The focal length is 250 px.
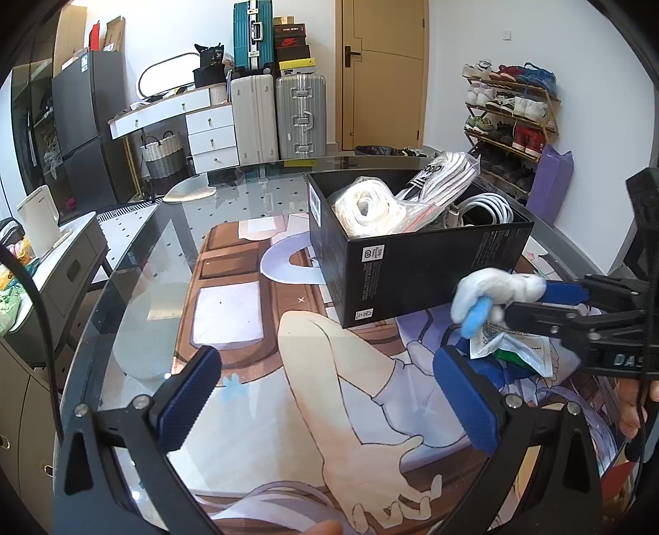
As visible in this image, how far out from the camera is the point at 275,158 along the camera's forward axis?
1.68 meters

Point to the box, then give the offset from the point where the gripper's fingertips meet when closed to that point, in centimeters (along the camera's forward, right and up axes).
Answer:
(411,268), offset (2.1, 5.3, 3.8)

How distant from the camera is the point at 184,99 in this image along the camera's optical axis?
3.975ft

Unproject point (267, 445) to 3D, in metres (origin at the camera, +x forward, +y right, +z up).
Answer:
(0.113, -0.033, -0.095)

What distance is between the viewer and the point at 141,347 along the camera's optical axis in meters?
0.16

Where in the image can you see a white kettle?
(39, 220)

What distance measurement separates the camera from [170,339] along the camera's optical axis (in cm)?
16.5

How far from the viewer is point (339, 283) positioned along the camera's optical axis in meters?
0.16

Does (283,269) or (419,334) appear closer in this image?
(419,334)

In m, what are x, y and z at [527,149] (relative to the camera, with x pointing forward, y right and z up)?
(0.956, 1.128, 0.697)

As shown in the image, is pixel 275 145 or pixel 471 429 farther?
pixel 275 145

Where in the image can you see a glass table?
(136, 264)

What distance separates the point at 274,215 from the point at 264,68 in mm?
1672

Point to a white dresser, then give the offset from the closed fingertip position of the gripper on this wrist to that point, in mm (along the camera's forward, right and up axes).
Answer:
[206, 128], offset (1279, -848, 1051)

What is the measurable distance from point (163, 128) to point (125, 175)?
515 millimetres

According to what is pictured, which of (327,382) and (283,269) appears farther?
(283,269)

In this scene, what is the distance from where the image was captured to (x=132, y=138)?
54.95 inches

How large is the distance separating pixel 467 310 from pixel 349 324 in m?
0.08

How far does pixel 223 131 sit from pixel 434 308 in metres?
1.82

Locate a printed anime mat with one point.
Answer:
[255, 329]

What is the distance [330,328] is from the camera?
17.7 cm

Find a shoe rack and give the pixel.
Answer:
(510, 111)

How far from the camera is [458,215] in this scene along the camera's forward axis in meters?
0.19
